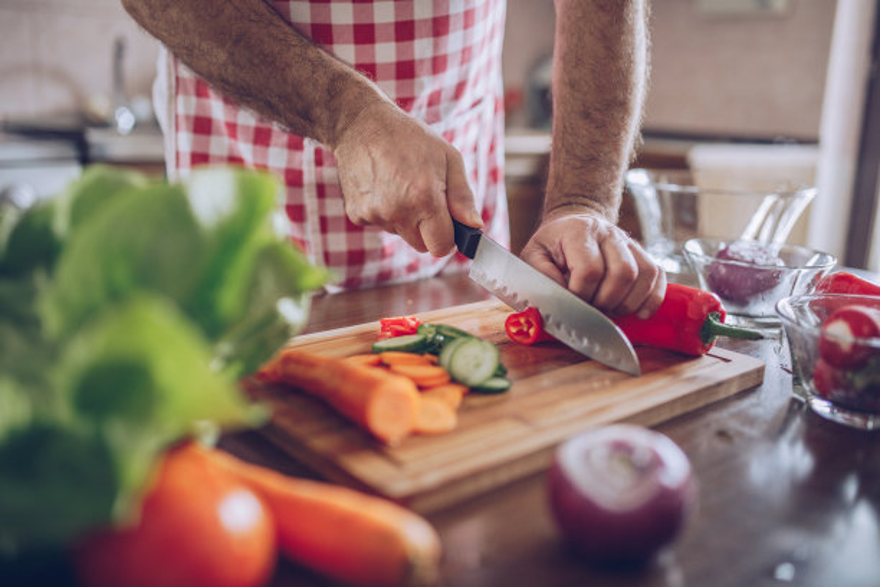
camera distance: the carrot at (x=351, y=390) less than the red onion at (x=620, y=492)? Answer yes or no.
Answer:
No.
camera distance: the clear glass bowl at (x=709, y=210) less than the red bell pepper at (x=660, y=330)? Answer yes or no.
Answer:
No.
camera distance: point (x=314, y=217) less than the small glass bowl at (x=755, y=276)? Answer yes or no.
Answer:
No.
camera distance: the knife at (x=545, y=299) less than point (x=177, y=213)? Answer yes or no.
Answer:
No.
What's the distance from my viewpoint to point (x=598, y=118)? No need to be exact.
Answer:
Around 1.03 m.
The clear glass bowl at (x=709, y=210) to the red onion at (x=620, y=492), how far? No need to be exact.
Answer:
Around 0.62 m.
